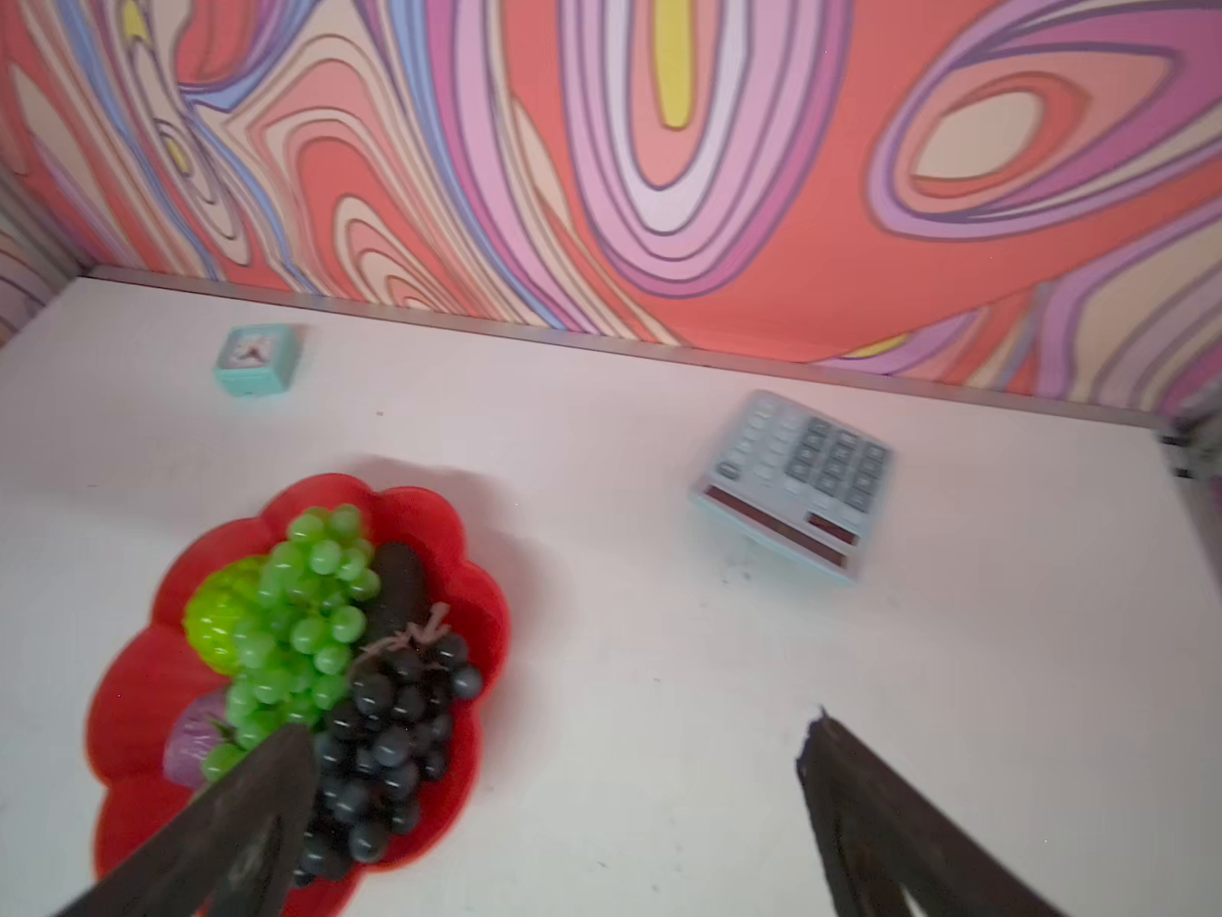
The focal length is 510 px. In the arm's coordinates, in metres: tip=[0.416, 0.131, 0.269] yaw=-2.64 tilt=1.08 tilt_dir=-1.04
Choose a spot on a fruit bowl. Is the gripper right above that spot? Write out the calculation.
Fruit bowl: pixel (157, 676)
Where the gripper would land: (591, 816)
Offset right in the image ≈ -0.279 m
Offset up in the image ≈ 0.067 m
Image right, in the arm's axes = (cos(yaw), sin(yaw)) = (cos(-2.64), sin(-2.64)) = (-0.877, -0.481)
Image up, in the arm's axes = (-sin(yaw), cos(yaw)) = (0.481, -0.877)
Move = offset right × image right + offset up × image up = -0.279 × (-0.877, -0.481) + 0.067 × (0.481, -0.877) = (0.277, 0.075) m
New position = tip + move = (0.416, 0.131) + (0.277, 0.075) = (0.693, 0.206) m
Distance to move = √(0.277² + 0.075²) = 0.287 m
Lined up (within 0.02 m)? 0.287 ≥ 0.02, so no
